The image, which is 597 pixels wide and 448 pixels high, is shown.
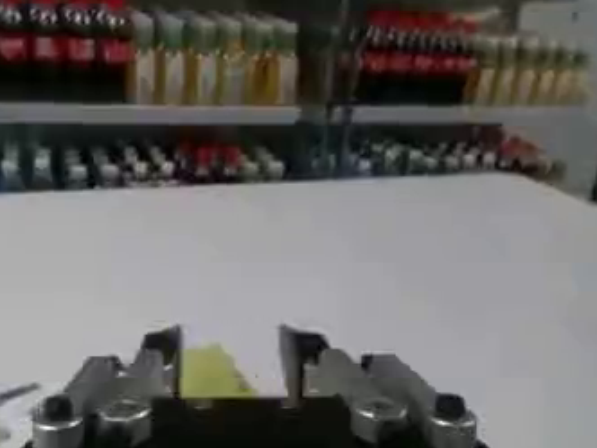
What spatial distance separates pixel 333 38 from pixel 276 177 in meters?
0.373

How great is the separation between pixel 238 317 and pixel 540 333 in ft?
0.715

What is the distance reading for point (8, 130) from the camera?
1.354 metres

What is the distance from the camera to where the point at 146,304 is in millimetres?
407

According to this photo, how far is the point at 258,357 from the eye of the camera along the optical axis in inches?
14.69

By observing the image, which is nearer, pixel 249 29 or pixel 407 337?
pixel 407 337

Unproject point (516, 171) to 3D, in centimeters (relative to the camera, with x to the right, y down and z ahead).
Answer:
(65.6, -16.3, 194.8)

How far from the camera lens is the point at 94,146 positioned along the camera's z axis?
1.453 meters

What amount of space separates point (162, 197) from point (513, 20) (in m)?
1.891

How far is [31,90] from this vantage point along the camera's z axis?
119.5cm

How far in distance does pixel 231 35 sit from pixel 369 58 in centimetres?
39.1

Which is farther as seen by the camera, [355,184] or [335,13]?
[335,13]

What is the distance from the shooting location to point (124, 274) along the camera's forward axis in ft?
1.455

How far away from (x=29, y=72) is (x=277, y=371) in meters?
1.075

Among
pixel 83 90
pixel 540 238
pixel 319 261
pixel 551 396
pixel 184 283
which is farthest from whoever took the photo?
pixel 83 90

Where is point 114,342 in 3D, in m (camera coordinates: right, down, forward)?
(-0.115, 0.074, 0.360)

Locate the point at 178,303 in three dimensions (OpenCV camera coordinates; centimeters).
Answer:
(-8.6, 5.6, 41.7)

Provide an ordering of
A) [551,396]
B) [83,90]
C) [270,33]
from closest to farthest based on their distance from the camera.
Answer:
[551,396] → [83,90] → [270,33]

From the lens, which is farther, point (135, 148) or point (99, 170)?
point (135, 148)

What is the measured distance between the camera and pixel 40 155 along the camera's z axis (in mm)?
1292

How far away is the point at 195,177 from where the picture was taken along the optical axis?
1.423 metres

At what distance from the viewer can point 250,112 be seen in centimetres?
141.1

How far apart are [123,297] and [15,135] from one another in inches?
45.17
